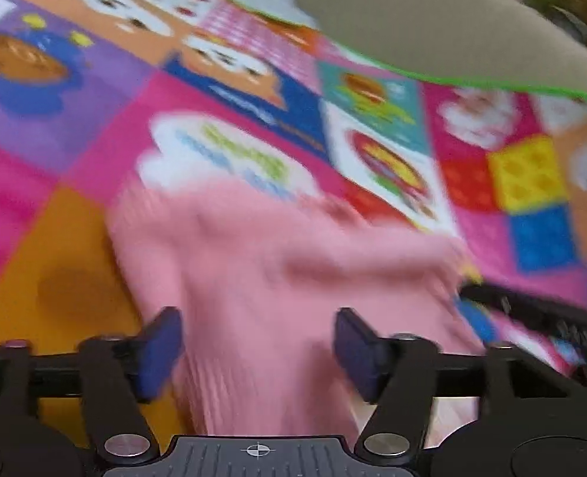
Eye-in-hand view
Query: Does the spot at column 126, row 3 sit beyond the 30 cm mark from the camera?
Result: Yes.
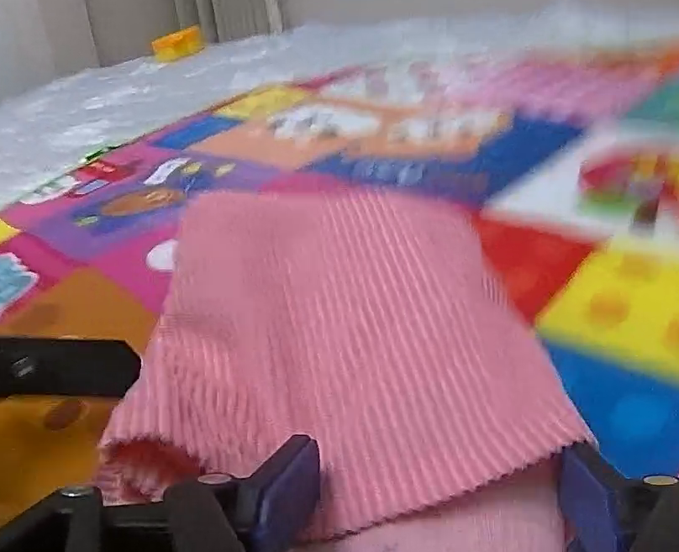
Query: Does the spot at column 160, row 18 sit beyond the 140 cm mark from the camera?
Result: Yes.
